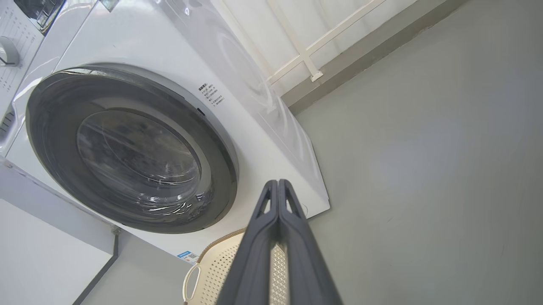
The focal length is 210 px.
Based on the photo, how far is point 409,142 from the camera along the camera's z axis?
56.2 centimetres

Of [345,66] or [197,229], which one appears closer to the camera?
[197,229]

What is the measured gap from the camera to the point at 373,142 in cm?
65.0

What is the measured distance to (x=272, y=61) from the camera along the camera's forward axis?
103.3 centimetres

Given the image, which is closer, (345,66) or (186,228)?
(186,228)

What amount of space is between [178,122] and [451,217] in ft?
1.763

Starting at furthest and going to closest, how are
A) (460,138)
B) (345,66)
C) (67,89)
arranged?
1. (345,66)
2. (460,138)
3. (67,89)

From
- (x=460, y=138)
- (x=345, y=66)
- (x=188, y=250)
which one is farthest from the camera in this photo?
(x=345, y=66)

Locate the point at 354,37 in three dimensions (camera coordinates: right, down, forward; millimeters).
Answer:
(424, -560, 1025)

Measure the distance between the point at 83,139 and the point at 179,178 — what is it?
222 mm

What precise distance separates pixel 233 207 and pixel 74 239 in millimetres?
1377

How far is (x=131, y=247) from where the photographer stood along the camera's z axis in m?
1.332

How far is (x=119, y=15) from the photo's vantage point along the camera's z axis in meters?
0.306

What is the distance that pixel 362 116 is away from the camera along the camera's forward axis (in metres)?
0.771

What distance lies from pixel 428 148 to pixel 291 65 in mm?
729

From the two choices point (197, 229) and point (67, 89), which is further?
point (197, 229)

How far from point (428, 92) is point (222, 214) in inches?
28.01

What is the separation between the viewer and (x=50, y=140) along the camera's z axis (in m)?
0.413

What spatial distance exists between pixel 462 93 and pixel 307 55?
0.656 m

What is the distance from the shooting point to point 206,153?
0.413m

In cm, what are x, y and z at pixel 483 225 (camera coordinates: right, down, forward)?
(37.1, 13.2, 34.1)

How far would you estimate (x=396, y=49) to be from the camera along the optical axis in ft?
3.079

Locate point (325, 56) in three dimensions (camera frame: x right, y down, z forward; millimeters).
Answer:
(288, -485, 1066)
